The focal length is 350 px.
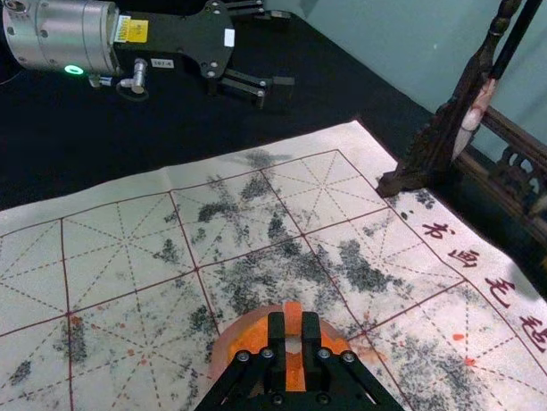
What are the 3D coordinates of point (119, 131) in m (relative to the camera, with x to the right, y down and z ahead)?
(-0.184, -0.088, 0.419)

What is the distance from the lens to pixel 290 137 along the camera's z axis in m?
0.423

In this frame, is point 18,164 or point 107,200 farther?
point 18,164

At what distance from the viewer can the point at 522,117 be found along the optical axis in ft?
1.207

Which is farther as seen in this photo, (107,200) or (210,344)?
(107,200)

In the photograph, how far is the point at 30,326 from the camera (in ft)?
0.828

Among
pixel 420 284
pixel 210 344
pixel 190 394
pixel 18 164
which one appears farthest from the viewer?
pixel 18 164

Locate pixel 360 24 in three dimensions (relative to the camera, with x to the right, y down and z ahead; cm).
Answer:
(13.9, -29.1, 56.3)

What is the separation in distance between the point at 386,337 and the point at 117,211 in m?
0.259

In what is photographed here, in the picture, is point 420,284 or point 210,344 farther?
point 420,284

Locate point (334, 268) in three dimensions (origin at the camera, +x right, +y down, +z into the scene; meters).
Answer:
(0.051, 0.053, 0.295)

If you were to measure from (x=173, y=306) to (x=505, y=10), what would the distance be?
0.323m

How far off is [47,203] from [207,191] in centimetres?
15.1

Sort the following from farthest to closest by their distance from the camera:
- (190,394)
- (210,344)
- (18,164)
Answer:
(18,164), (210,344), (190,394)

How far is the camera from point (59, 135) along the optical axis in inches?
16.16

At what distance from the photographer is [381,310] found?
26.9 centimetres

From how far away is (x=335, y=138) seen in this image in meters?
0.424

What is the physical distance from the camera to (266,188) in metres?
0.361

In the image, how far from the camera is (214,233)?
31.7 cm

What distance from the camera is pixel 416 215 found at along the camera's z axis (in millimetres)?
339

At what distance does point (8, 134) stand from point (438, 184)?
48.8cm

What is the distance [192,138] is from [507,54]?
31.1 cm

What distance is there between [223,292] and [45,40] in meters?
0.238
